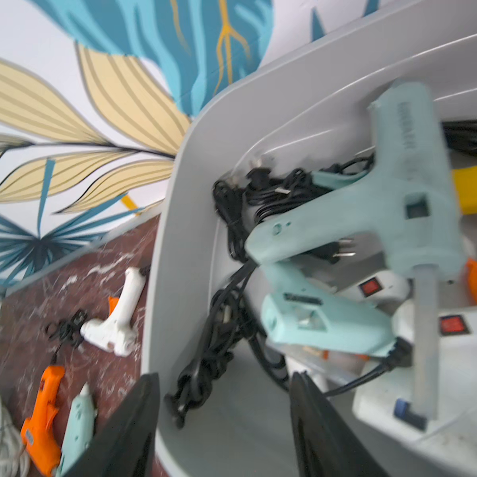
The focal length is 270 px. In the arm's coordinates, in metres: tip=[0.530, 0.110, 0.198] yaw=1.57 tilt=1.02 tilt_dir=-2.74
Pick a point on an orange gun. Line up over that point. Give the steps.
Orange gun: pixel (39, 441)
Where the gripper would land: (325, 378)
Gap right in the image ≈ -0.412 m
Gap up in the image ≈ -0.083 m
Image right, in the arm's axes = (cos(yaw), sin(yaw)) = (cos(1.57), sin(1.57)) = (0.001, 1.000)
Image up, in the arm's axes = (-sin(yaw), cos(yaw)) = (-1.000, 0.001)
Move = gap right × image right + gap up × image up = -0.412 × (0.001, 1.000) + (-0.083) × (-1.000, 0.001) = (0.083, -0.412) m
Target = tip + move = (0.530, 0.110) + (0.083, -0.412) = (0.613, -0.302) m
Length of the move = √(0.083² + (-0.412)²) = 0.420 m
Lined up before moving (within 0.02 m)? 0.420 ≥ 0.02, so no
